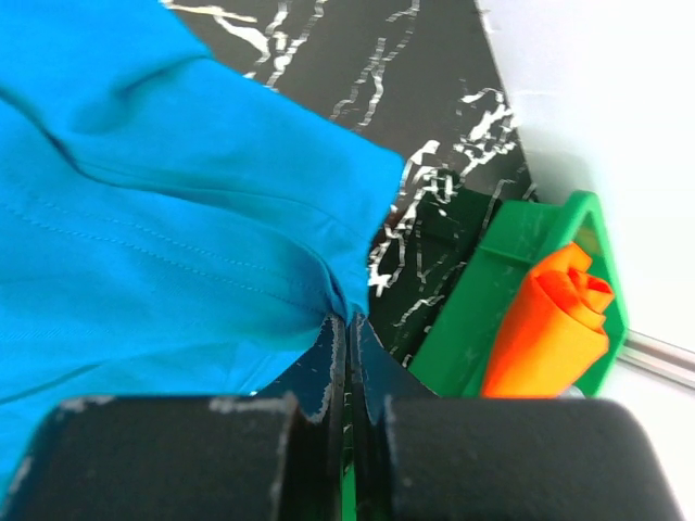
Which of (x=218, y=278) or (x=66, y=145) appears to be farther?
(x=218, y=278)

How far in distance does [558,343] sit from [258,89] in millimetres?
184

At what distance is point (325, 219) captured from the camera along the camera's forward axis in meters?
0.19

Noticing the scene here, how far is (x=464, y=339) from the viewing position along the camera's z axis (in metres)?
0.28

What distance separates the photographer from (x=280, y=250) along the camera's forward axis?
171 mm

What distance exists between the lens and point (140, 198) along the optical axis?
0.14 meters

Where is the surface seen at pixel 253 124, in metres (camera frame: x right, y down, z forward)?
(-0.038, -0.055, 0.164)

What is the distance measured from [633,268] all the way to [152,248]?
36.8 centimetres

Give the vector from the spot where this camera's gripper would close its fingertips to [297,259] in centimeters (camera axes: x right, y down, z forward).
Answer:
(-2.1, -2.1, 2.5)

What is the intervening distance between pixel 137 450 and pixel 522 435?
0.095ft

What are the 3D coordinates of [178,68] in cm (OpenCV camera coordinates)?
(-5.9, -6.7, 14.4)

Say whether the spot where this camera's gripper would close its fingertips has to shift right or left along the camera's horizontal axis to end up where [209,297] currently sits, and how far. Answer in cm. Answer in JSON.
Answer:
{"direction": "left", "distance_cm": 5.2}

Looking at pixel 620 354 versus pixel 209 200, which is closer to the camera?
pixel 209 200

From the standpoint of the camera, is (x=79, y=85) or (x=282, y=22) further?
(x=282, y=22)

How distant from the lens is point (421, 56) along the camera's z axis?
0.22 meters

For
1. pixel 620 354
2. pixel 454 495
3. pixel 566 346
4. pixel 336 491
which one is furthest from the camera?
pixel 620 354

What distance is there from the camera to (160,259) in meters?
0.15

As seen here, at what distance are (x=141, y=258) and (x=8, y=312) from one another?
0.04 metres

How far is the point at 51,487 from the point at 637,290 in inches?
17.47

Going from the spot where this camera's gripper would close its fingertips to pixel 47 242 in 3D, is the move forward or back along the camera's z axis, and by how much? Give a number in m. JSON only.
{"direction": "back", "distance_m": 0.018}

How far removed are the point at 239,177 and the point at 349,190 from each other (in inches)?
2.10

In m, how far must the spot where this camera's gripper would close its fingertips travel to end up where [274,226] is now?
0.05

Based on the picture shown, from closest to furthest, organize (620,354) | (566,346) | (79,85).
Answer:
(79,85)
(566,346)
(620,354)

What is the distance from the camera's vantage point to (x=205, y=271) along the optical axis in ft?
0.52

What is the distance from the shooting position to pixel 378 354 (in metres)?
0.10

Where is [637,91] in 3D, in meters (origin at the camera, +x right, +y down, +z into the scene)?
(0.153, -0.093, 0.225)

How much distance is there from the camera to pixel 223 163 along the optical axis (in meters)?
0.16
